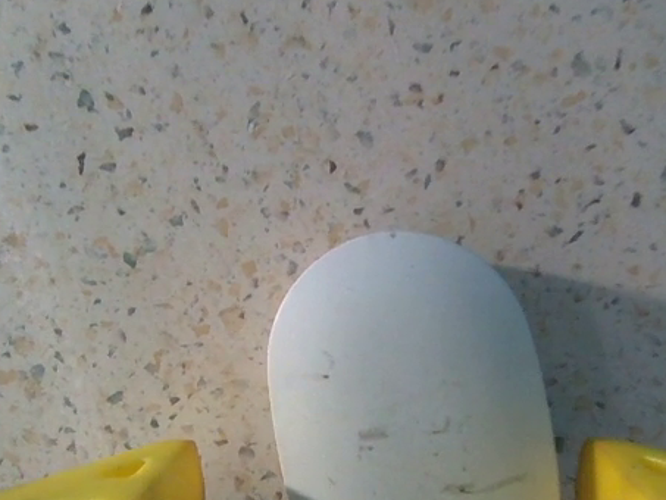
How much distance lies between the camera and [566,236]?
0.346 ft

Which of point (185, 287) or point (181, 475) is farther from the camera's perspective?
point (185, 287)

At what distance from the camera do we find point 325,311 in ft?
0.278

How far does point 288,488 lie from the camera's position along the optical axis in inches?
3.34

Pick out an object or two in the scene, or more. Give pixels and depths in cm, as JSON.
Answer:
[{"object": "white charging case", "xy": [412, 412], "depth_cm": 8.2}]

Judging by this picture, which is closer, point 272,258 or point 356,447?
point 356,447

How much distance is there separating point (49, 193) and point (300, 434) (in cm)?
7.0

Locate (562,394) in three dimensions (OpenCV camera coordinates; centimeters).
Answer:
(4.3, 2.7, 10.5)

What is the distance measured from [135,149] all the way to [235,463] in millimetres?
63

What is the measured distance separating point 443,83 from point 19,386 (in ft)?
0.327

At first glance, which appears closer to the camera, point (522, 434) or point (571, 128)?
point (522, 434)

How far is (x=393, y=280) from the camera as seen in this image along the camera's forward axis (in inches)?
3.30

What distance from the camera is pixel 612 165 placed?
10.5cm

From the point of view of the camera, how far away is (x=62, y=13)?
116mm

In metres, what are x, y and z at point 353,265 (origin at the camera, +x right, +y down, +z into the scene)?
(0.003, 0.002, 0.085)

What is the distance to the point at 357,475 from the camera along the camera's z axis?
0.270ft

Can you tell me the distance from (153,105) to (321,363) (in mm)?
62

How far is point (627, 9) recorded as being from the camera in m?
0.105
